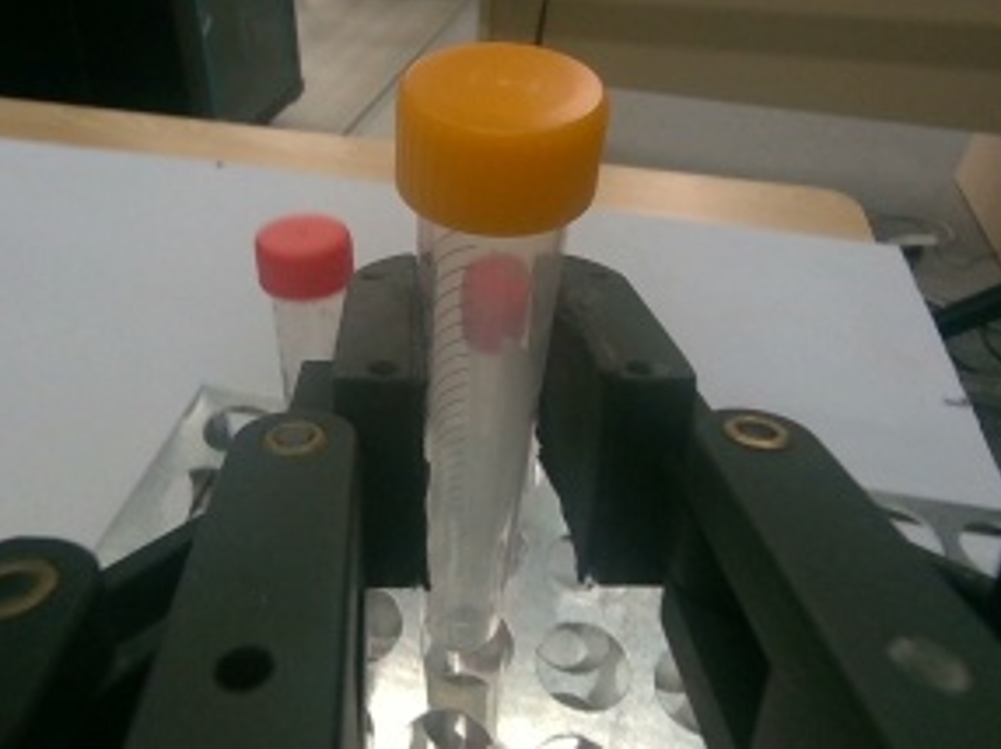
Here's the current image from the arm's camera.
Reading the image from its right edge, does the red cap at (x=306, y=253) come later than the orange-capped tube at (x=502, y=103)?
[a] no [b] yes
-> [b]
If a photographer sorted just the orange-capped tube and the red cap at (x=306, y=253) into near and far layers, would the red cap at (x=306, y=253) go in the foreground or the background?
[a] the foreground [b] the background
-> [b]
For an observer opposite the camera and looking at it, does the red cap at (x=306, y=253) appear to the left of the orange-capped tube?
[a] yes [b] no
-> [b]
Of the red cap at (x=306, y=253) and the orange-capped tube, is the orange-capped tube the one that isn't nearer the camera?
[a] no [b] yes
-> [a]
